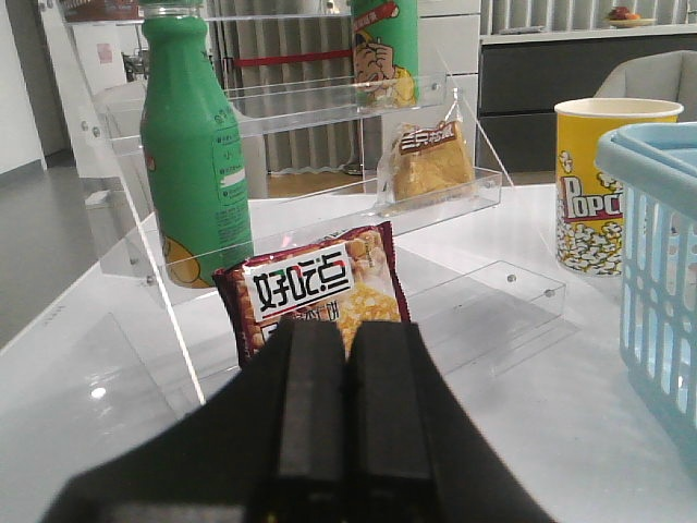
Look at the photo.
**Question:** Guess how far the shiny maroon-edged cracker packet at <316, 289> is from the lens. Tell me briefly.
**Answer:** Roughly 371 millimeters from the viewpoint.

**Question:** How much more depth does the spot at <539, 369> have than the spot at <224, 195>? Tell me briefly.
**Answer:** Estimated 70 millimeters.

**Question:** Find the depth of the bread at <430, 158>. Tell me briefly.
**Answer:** Somewhere near 507 millimeters.

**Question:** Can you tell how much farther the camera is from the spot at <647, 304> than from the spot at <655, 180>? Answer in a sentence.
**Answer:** It's 66 millimeters deeper.

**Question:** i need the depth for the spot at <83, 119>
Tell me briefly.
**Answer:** 433 millimeters.

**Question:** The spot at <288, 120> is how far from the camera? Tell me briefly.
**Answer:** 448 millimeters from the camera.

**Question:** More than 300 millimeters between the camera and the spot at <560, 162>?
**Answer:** yes

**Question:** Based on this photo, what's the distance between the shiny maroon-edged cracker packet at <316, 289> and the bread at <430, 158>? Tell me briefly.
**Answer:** Estimated: 202 millimeters.

